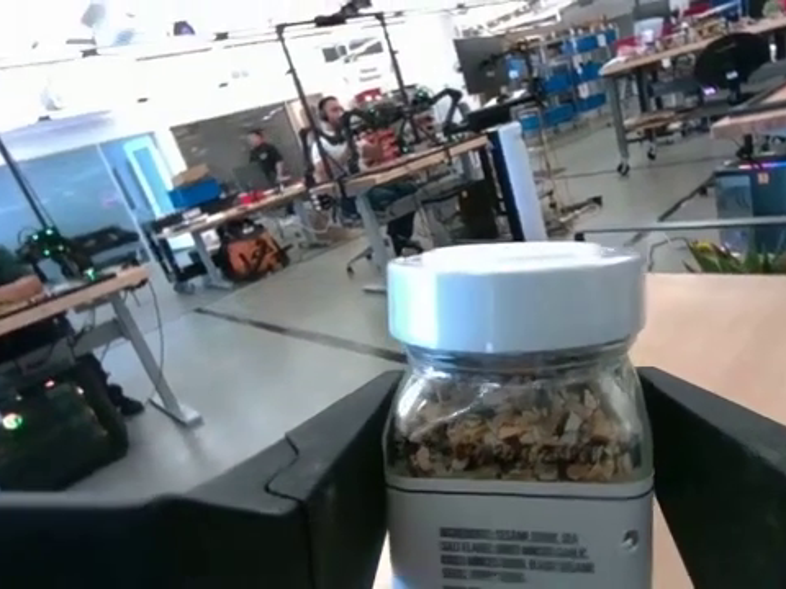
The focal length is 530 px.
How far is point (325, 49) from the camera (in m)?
4.72
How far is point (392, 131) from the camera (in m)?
3.60
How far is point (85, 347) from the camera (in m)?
2.43
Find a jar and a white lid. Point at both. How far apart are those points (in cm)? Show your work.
Jar: at (519, 440), depth ≈ 7.8 cm
White lid: at (529, 295), depth ≈ 7.6 cm
Difference in the image plane ≈ 2.1 cm
Depth difference = 7.8 - 7.6 = 0.2 cm
Distance = √(difference in the image plane² + depth difference²) = √(2.1² + 0.2²) = 2.1 cm
